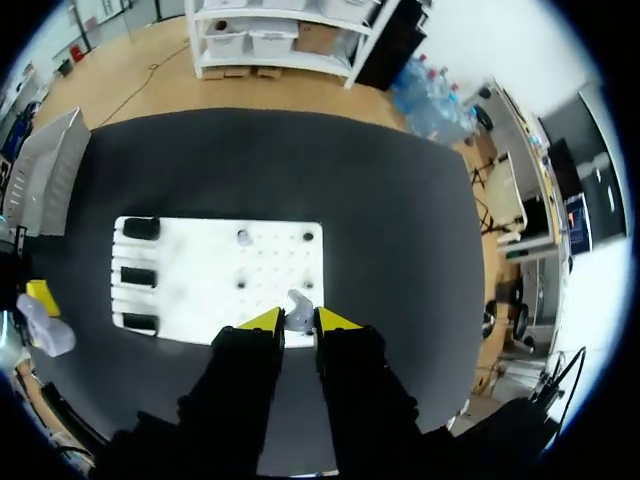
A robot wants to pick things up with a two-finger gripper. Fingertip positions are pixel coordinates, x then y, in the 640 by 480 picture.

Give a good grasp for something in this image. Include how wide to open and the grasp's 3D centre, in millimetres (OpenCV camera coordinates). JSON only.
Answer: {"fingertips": [[230, 235], [259, 240]], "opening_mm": 35, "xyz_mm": [-74, 5, 244]}

